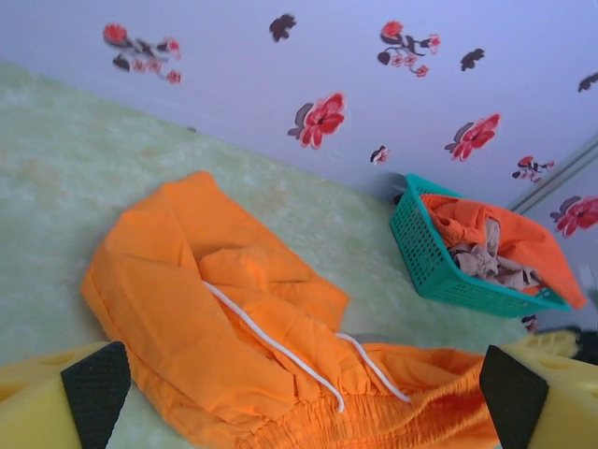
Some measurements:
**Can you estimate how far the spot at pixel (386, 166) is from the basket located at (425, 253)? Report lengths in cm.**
Estimated: 22cm.

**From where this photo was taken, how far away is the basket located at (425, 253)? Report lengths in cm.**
64cm.

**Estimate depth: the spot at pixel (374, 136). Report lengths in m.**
Around 0.71m.

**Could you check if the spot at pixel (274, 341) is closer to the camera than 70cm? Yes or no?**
yes

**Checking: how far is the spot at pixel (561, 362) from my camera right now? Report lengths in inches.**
That's 3in.

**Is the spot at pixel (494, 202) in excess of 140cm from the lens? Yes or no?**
no

